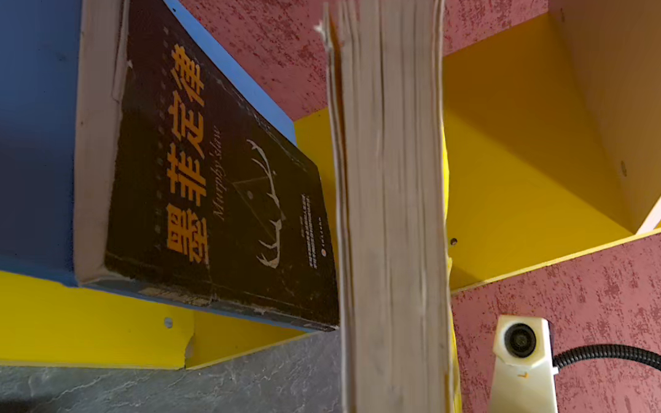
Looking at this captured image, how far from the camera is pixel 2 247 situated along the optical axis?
0.166m

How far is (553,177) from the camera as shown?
30.5 centimetres

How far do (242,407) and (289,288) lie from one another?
0.745 feet

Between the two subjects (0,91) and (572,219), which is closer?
(0,91)

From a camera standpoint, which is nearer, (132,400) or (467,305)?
(132,400)

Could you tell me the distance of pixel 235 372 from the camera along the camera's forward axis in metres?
0.461

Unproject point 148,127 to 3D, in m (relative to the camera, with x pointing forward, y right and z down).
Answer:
(0.214, -0.081, -0.032)

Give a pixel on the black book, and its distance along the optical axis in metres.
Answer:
(227, 168), 0.270 metres

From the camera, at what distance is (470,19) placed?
2.119ft

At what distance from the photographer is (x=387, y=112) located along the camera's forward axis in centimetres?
7.7

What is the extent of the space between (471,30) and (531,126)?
0.406 m

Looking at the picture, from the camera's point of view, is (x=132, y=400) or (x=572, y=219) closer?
(x=572, y=219)

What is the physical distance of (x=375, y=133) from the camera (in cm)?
7.7

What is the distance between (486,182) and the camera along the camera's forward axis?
1.077 ft

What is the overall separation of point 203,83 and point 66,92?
0.072 m

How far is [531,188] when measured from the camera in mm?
310

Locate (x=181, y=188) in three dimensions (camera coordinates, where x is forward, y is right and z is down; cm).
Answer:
(22.4, -7.1, -0.6)

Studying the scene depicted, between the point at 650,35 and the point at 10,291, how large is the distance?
0.387 meters
